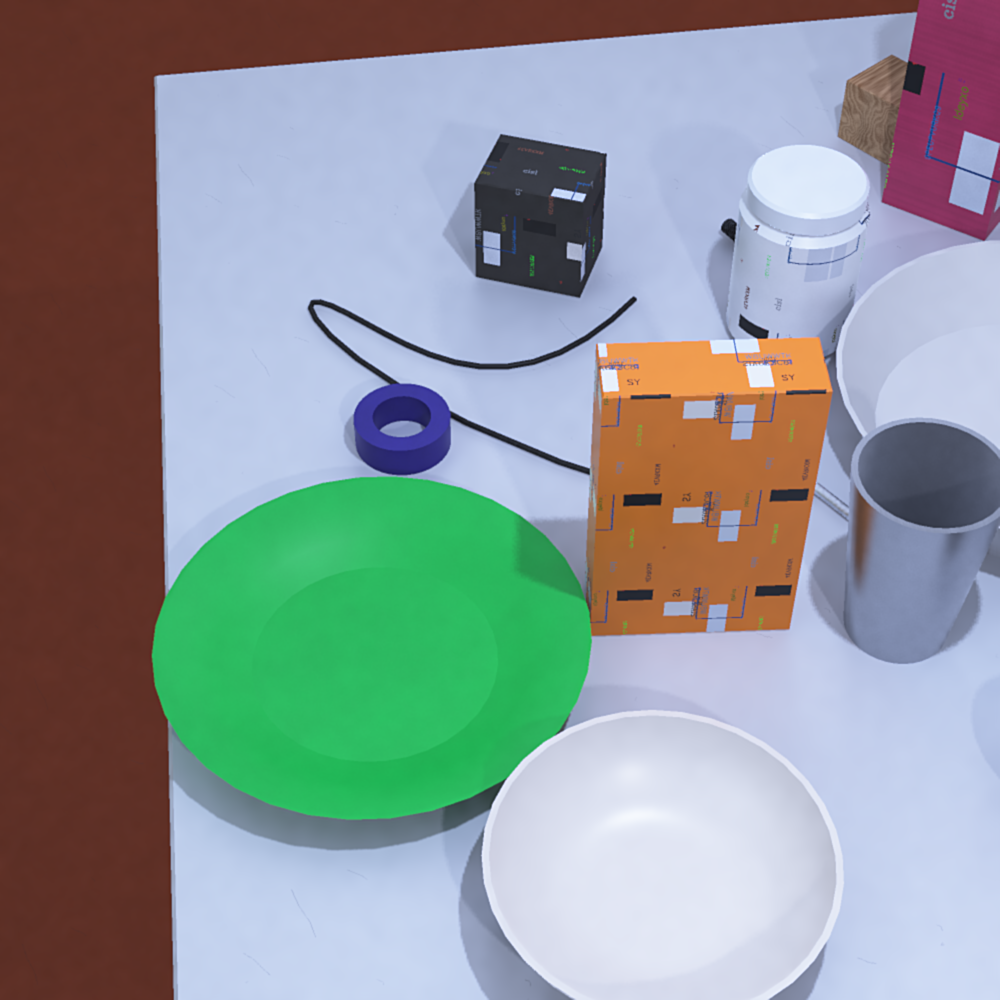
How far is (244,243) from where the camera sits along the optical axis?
1.10 meters

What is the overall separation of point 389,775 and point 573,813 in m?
0.09

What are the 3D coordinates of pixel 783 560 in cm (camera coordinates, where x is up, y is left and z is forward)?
(-2.9, -13.6, 85.1)

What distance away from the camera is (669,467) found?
0.80m

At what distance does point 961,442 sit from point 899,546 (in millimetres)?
69

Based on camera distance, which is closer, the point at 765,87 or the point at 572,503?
the point at 572,503

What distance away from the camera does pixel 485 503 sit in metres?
0.92

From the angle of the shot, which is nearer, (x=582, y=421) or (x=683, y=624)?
(x=683, y=624)

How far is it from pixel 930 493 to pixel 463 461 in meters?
0.25

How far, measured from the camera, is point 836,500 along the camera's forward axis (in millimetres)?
943

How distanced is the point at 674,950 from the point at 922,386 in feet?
1.28

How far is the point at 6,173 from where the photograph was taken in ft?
7.56

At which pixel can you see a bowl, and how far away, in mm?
(662,861), 795 mm

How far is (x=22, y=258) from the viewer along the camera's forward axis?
2185 millimetres

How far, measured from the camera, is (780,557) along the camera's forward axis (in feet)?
2.79

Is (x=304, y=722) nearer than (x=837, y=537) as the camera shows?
Yes

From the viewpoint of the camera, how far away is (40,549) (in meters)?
1.86

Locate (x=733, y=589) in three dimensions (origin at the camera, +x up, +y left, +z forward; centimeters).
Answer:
(-4.4, -11.4, 86.6)
